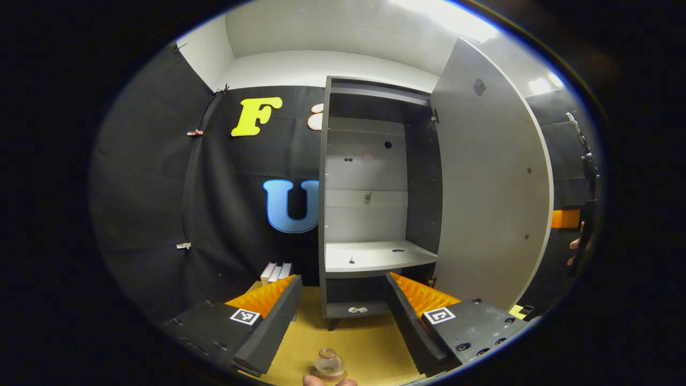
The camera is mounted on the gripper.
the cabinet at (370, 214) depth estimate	708 millimeters
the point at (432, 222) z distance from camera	512 millimeters
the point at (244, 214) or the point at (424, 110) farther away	The point at (244, 214)
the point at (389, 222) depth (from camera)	717 millimeters
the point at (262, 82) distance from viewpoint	848 millimeters
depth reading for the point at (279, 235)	834 millimeters
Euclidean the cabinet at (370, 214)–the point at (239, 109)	1023 millimeters
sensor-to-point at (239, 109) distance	796 millimeters
